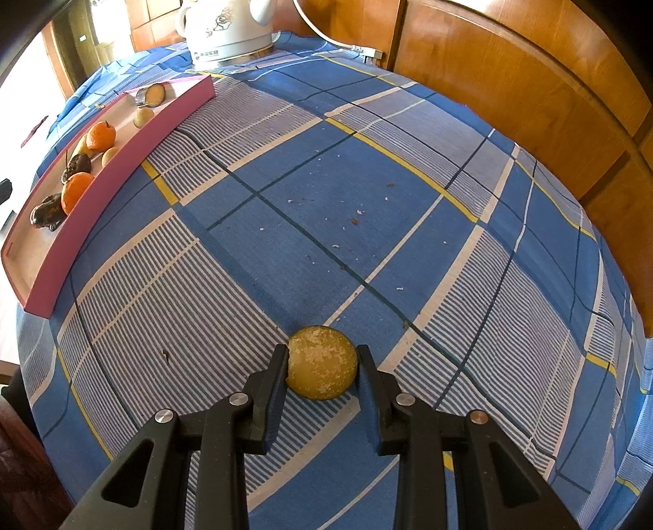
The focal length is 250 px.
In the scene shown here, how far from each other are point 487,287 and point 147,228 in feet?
0.803

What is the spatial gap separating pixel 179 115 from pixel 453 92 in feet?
1.247

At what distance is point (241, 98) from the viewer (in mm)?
211

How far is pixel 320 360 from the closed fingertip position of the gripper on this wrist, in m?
0.031

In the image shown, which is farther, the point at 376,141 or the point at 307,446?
the point at 376,141

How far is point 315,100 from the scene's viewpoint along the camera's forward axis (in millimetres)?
215

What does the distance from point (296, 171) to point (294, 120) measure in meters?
0.075

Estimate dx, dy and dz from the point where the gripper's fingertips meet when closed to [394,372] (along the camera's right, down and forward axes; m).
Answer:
(0.038, 0.011, -0.004)

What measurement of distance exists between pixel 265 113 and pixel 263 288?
0.185m

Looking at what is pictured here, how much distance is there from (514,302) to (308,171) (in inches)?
7.26

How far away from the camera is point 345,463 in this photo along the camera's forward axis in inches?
4.08

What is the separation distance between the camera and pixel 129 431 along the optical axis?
95mm

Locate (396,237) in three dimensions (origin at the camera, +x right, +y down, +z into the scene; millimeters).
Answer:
(49, -31, 158)

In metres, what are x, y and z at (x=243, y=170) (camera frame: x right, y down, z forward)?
(-0.060, -0.088, 0.171)

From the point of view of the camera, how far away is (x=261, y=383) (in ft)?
0.280

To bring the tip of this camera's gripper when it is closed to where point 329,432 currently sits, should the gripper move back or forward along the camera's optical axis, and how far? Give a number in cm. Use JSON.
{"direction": "back", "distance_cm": 1.9}

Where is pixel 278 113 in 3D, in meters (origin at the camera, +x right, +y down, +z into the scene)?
(-0.042, -0.168, 0.203)

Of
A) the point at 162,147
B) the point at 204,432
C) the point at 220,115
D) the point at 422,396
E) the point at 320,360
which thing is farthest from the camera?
the point at 220,115

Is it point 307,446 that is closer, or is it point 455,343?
point 307,446

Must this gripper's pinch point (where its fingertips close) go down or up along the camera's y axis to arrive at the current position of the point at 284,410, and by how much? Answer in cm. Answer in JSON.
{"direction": "down", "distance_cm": 2.7}

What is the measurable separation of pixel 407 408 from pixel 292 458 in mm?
71

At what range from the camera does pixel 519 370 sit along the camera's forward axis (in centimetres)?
12.7

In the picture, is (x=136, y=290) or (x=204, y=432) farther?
(x=136, y=290)

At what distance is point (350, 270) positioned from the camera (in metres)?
0.146

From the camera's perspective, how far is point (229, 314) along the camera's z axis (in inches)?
5.14

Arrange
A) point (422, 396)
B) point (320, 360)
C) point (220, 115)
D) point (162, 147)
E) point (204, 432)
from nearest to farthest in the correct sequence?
point (204, 432)
point (320, 360)
point (422, 396)
point (162, 147)
point (220, 115)

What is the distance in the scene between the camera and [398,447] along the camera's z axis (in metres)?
0.063
